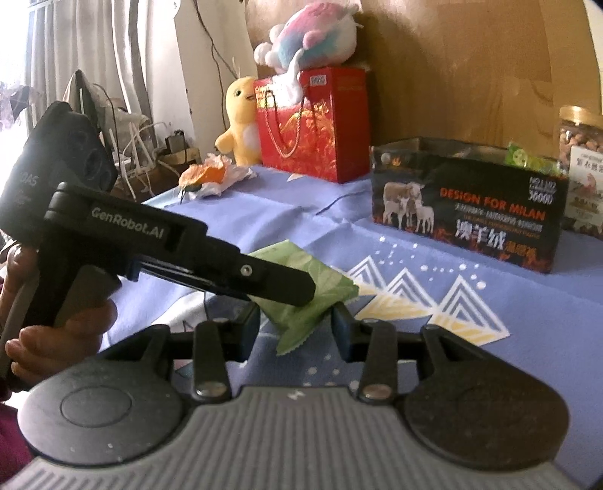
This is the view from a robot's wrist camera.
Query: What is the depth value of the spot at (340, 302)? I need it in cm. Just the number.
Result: 14.1
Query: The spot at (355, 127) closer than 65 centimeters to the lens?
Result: Yes
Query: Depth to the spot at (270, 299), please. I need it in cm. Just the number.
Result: 12.8
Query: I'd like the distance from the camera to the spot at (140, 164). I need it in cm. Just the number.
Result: 74.6
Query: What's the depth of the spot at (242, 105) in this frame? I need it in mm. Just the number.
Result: 534
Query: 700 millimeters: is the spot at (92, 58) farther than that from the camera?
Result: Yes
